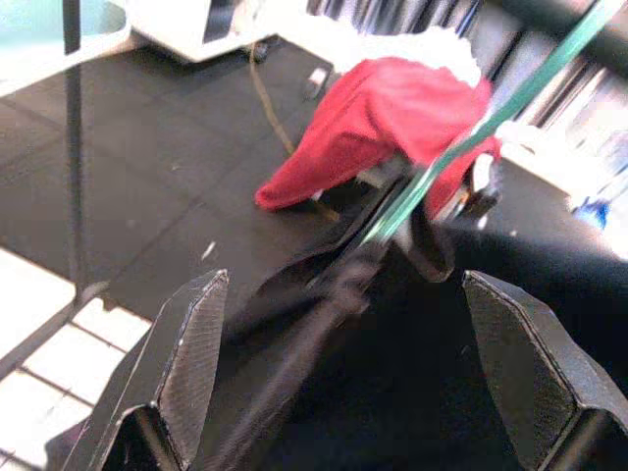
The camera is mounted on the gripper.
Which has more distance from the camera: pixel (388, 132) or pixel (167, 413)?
pixel (388, 132)
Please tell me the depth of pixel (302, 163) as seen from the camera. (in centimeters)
121.4 cm
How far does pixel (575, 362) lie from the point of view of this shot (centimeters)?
7.2 cm
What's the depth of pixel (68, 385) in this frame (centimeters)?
75.4 cm
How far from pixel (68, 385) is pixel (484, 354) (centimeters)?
87.9 cm
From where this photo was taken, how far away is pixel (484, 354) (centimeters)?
9.9 cm
